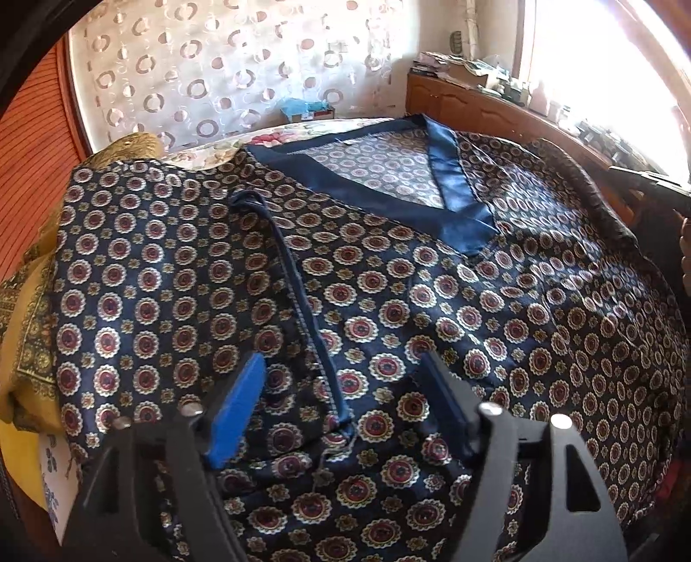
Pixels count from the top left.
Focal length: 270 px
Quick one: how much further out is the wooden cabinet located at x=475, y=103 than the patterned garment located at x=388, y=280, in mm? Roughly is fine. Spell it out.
One thousand sixty-two millimetres.
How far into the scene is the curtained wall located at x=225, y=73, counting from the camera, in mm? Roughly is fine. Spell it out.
One thousand two hundred eleven millimetres.
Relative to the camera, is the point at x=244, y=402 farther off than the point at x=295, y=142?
No.
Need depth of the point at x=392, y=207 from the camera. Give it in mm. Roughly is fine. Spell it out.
One hundred ninety-nine millimetres.
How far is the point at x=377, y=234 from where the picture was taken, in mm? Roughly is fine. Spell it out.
One hundred seventy-eight millimetres.
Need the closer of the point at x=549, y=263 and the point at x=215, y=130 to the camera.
The point at x=549, y=263.
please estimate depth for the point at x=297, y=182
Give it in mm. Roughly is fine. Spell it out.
Two hundred twenty millimetres.
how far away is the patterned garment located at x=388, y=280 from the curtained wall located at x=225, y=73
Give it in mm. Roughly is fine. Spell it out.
One thousand nine hundred fifty-eight millimetres.
